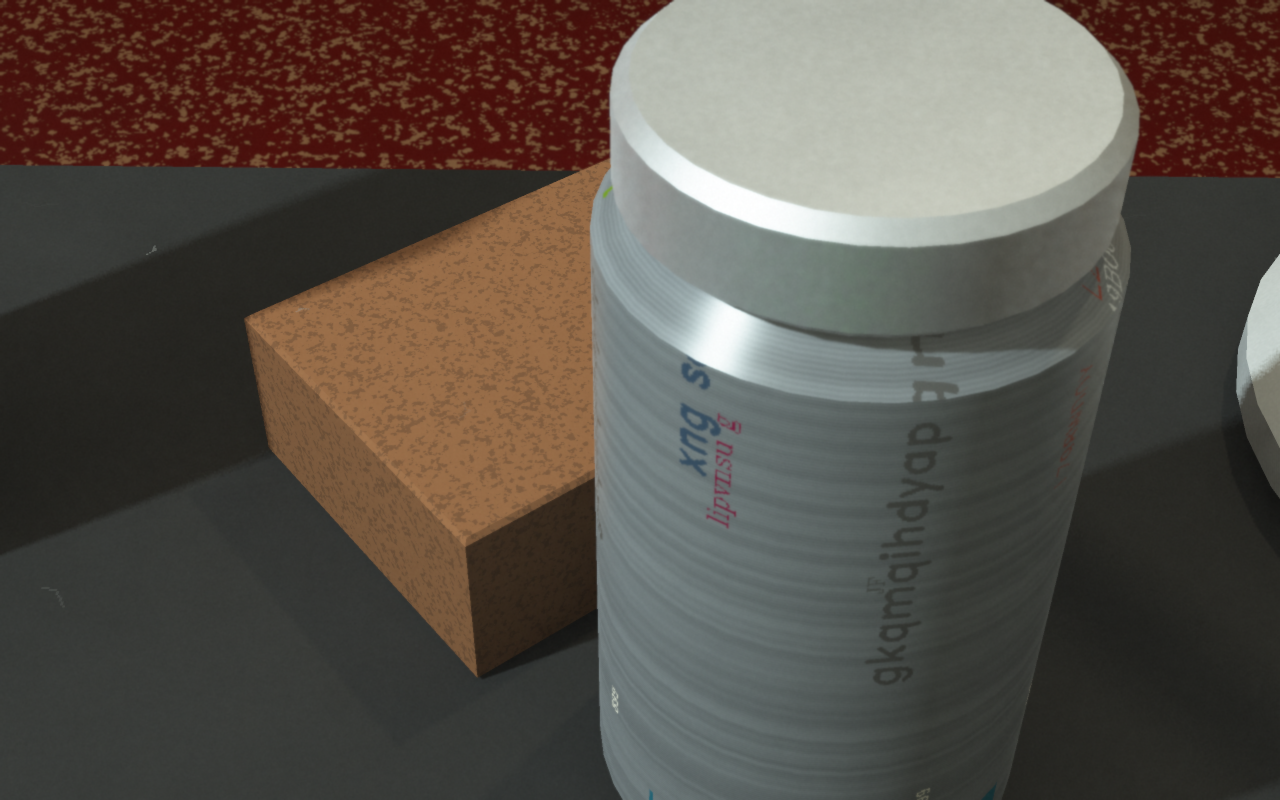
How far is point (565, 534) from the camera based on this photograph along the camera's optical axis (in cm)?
27.0

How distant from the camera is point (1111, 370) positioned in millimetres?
332

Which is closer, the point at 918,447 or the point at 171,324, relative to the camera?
the point at 918,447

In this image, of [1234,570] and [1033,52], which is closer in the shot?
[1033,52]

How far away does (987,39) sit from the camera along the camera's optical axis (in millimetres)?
193

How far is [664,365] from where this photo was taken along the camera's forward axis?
0.615ft

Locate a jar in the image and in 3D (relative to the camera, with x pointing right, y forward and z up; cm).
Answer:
(845, 385), at (2.1, 17.8, 0.1)

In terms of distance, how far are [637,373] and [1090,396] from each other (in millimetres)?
51

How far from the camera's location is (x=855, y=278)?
171 millimetres

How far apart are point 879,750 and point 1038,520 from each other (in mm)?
38

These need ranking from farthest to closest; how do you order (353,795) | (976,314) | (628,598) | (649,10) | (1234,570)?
(649,10) > (1234,570) > (353,795) > (628,598) > (976,314)

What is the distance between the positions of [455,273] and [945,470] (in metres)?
0.14

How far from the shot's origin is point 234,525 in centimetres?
30.1

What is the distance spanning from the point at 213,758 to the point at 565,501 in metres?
0.07

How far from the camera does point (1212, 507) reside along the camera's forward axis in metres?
0.30

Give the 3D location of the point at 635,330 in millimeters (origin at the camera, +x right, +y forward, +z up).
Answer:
(0, 189, 8)

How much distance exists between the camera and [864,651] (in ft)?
0.67

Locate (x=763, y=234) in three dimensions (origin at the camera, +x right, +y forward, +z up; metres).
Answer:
(0.012, 0.171, 0.016)
